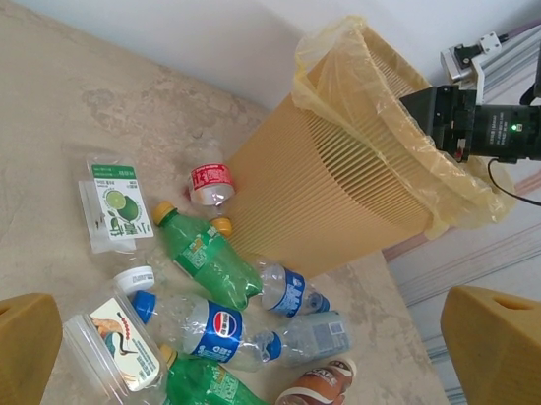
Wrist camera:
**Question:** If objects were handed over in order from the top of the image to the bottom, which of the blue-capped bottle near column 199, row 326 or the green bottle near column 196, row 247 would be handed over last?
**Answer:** The blue-capped bottle

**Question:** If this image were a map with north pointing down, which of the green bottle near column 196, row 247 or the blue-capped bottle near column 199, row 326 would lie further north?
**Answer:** The blue-capped bottle

